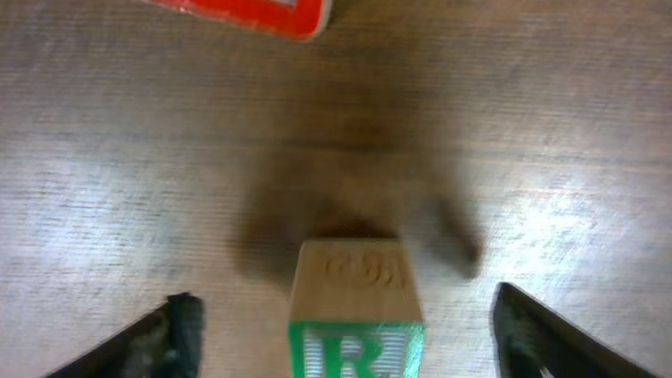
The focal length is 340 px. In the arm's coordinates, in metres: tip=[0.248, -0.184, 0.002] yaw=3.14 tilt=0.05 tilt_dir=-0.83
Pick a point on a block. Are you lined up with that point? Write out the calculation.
Block: at (355, 315)
Spot straight below the gripper: (333, 310)
Gap right in the image: about 0.006 m
Gap up in the image: about 0.014 m
Image right, in the arm's axes = (cos(yaw), sin(yaw)) = (cos(3.14), sin(3.14)) = (-1.000, 0.002)
Image up, in the arm's axes = (-sin(yaw), cos(yaw)) = (-0.002, -1.000)
Move = gap right * image right + gap up * image up = 0.006 * (-1.000, 0.002) + 0.014 * (-0.002, -1.000) = (-0.006, -0.014) m
New position = tip + move = (0.248, -0.184) + (-0.006, -0.014) = (0.242, -0.198) m
Length of the move = sqrt((-0.006)^2 + (-0.014)^2) = 0.015 m
Lined up (within 0.02 m)? 0.015 < 0.02, so yes
